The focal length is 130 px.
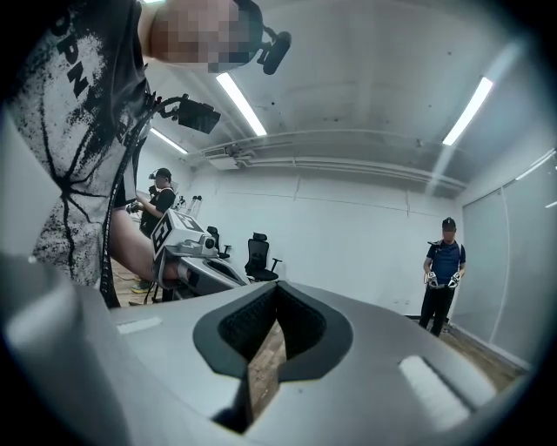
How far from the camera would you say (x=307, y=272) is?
2.30m

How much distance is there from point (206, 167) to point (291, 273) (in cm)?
450.2

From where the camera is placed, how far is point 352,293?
6.312 ft

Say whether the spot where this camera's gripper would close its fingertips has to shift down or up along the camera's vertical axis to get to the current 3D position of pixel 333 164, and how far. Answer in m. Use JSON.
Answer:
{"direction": "up", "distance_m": 1.065}

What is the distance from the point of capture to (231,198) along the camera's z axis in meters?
3.38

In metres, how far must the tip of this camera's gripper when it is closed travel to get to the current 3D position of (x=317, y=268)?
2.41

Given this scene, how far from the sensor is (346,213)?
2.31m

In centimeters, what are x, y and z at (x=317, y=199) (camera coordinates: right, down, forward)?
(75.2, -41.5, 258.1)

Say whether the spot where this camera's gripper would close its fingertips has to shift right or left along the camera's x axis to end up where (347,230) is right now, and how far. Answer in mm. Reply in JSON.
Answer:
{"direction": "right", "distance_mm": 1240}

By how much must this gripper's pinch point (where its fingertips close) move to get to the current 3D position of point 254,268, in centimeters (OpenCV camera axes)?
(-45.3, 83.5, 215.4)

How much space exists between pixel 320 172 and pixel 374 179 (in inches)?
44.75

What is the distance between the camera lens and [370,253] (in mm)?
1992

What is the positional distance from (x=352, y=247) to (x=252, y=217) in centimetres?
218.6

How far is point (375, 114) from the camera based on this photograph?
1.66m

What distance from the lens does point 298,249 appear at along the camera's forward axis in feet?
8.09

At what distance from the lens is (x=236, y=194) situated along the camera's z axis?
11.015ft

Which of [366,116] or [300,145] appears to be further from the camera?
[300,145]

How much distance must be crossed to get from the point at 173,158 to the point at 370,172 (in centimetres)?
570.5

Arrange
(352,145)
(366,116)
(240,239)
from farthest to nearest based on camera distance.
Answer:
(240,239)
(352,145)
(366,116)

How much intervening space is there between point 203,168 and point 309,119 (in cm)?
402.5

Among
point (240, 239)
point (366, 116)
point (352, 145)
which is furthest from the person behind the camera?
point (240, 239)

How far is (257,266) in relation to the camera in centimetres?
231.0

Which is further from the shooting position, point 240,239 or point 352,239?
point 240,239

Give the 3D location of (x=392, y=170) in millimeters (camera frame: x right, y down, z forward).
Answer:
(1919, -844, 1767)

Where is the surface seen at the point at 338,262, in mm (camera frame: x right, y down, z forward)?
(1030, 765, 2156)

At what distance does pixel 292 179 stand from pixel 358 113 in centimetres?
187.1
